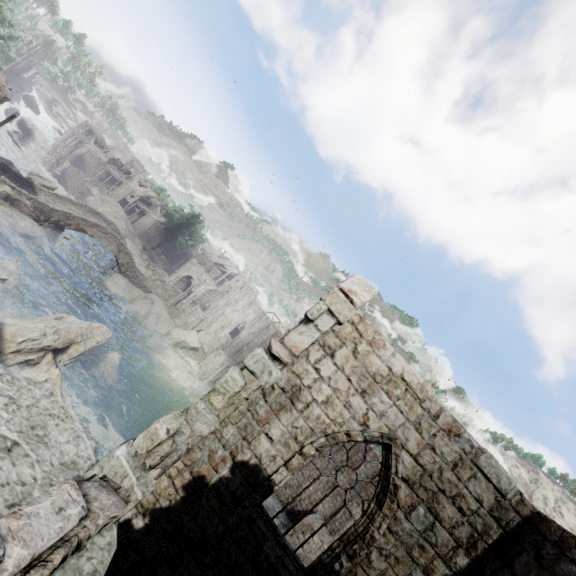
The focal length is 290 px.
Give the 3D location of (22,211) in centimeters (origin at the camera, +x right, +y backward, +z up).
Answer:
(-2406, -2614, 698)

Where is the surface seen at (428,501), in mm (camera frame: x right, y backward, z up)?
(2768, -5660, -4201)

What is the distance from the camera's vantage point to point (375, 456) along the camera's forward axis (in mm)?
26125

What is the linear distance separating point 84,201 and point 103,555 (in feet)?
230

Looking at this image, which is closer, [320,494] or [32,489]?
[32,489]

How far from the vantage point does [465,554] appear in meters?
5.46

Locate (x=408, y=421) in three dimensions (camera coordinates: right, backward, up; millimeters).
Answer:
(2490, -5969, -2770)

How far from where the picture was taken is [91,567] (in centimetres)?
244

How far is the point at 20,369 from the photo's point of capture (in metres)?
14.2

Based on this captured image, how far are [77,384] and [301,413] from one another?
1933 cm

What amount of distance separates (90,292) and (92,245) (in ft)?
44.9

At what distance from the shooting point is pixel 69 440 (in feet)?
10.1

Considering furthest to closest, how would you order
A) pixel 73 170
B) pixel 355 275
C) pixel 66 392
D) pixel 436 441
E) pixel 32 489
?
pixel 73 170 → pixel 66 392 → pixel 436 441 → pixel 355 275 → pixel 32 489

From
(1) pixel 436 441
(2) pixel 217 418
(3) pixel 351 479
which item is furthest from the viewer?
(3) pixel 351 479

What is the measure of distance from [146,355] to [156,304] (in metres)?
12.6

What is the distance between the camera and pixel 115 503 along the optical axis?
8.67 feet

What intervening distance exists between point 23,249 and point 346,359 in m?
30.5

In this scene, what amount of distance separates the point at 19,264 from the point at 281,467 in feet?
81.3

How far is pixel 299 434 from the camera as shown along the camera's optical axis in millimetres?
6004

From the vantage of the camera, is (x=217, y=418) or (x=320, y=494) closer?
(x=217, y=418)

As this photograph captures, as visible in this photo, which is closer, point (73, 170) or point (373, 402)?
point (373, 402)

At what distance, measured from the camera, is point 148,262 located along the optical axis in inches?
1949

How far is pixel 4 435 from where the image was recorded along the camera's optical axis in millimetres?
2578
